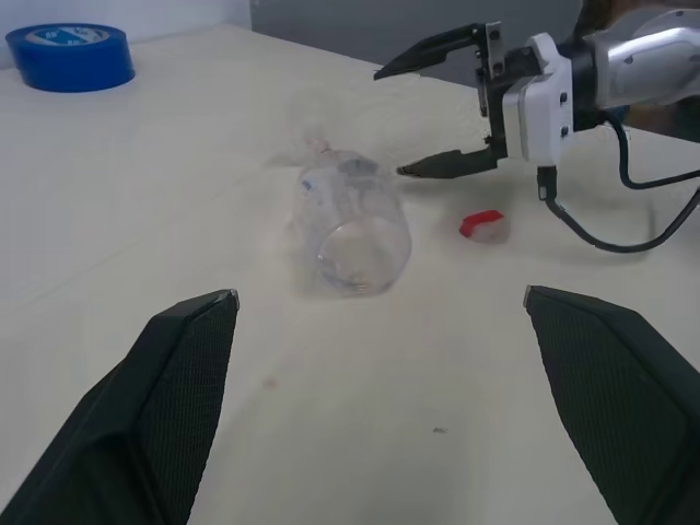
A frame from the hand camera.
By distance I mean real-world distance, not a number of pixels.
Checking: how far is the spot at pixel (391, 258) from the spot at pixel (483, 252)? A rough figure will do.
That's roughly 77mm.
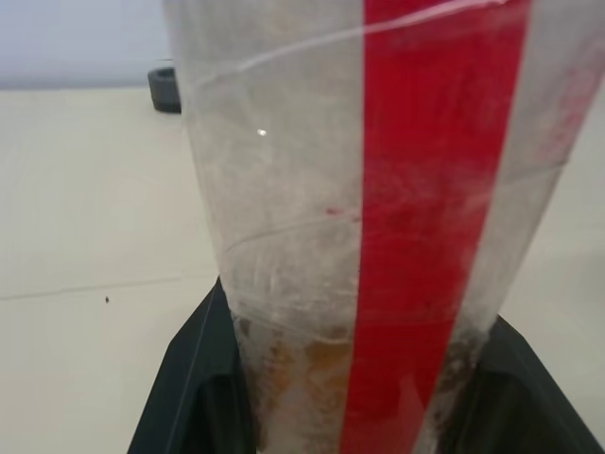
Checking: how far is the spot at pixel (222, 355) from the spot at pixel (192, 365)? A rough figure will do.
That's roughly 5mm.
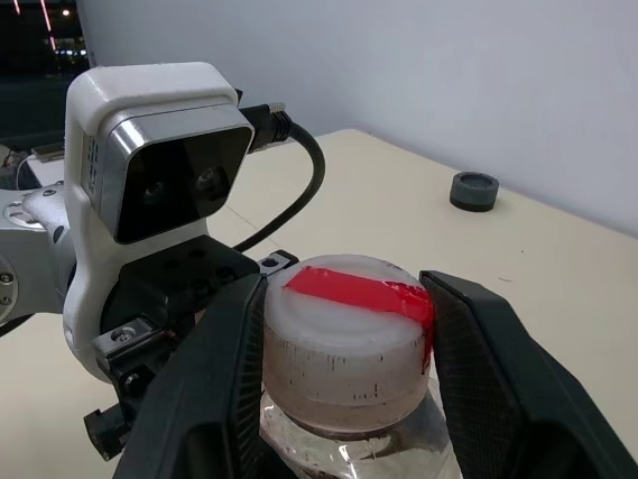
Checking: how far is the spot at pixel (455, 318) from the spot at pixel (465, 453)? A rough figure will do.
That's roughly 24mm.
